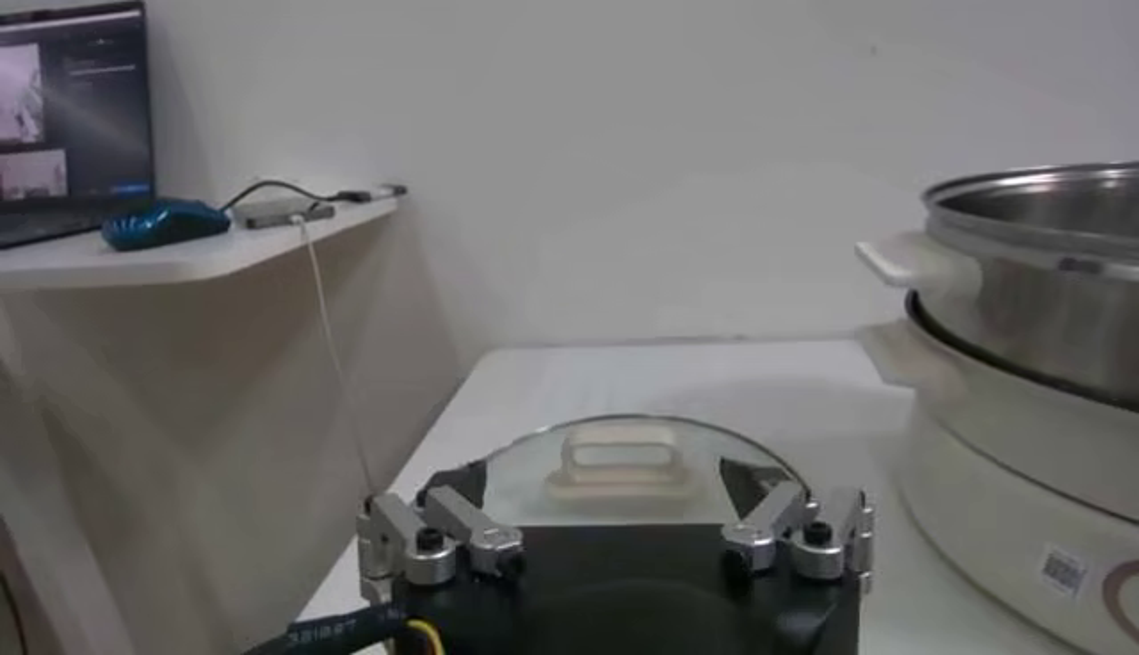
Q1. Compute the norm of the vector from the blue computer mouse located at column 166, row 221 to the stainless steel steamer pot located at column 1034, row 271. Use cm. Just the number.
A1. 60.1

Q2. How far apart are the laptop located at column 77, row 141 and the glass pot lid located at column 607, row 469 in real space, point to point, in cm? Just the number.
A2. 78.0

